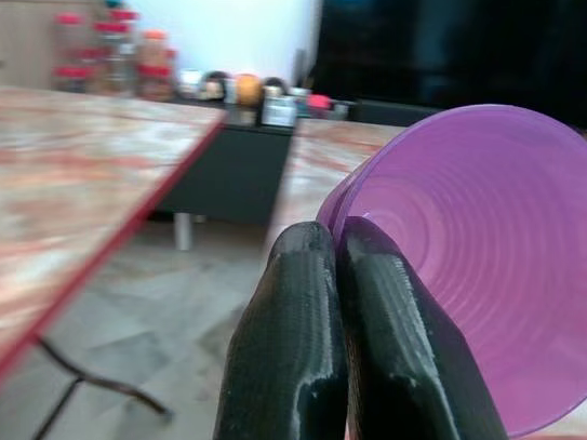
Pixel (x=110, y=178) appears at a camera distance of 528 millimeters.
Between pixel (x=17, y=300) and pixel (x=134, y=175), the lens is nearest to pixel (x=17, y=300).
Of pixel (x=25, y=244) and pixel (x=498, y=360), the one sitting further away is pixel (x=25, y=244).
